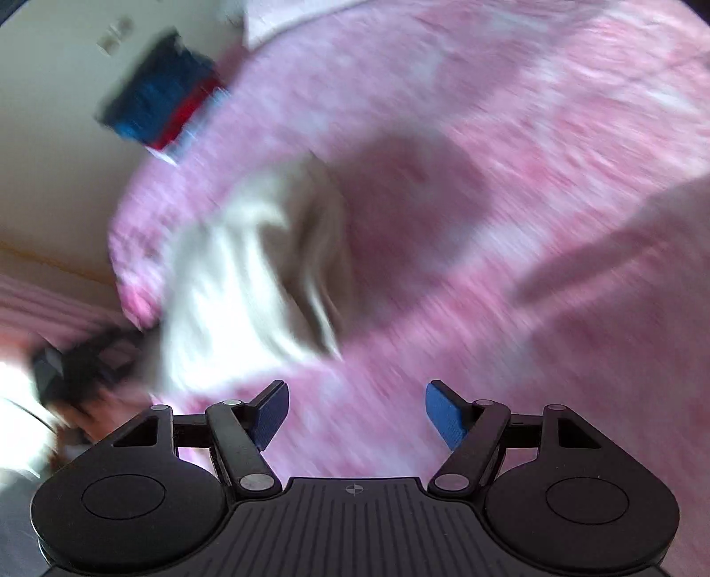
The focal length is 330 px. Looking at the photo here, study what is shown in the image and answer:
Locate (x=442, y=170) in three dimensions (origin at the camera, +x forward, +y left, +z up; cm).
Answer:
(23.1, -6.9, 10.3)

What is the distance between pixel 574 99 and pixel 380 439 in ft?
0.959

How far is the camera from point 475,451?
67mm

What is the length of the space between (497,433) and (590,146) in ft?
0.709

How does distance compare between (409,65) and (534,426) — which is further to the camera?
(409,65)

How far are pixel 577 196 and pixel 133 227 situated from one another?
77.2cm

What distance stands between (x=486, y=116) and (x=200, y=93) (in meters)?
0.672

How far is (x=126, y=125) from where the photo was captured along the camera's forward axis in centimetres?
51.4

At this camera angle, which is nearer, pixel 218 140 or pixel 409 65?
pixel 409 65

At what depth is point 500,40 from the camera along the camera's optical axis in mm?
230

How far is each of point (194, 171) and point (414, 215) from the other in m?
0.444

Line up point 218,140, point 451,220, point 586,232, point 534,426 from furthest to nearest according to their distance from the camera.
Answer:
point 218,140, point 451,220, point 586,232, point 534,426

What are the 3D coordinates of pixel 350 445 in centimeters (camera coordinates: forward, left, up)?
(19.4, 0.1, -8.8)

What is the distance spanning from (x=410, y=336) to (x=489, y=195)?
11.2cm

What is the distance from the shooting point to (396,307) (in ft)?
0.689

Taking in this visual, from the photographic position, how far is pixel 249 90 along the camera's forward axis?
50.4cm

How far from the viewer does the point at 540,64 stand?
201 mm

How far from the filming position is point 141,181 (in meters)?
0.709

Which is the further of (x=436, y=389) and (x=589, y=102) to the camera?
(x=589, y=102)

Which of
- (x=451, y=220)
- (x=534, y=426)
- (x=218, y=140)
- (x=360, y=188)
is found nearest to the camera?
(x=534, y=426)

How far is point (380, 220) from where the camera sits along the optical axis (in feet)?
0.804

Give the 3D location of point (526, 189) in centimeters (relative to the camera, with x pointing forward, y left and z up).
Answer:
(18.9, -11.7, 7.8)

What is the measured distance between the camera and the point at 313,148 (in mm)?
323
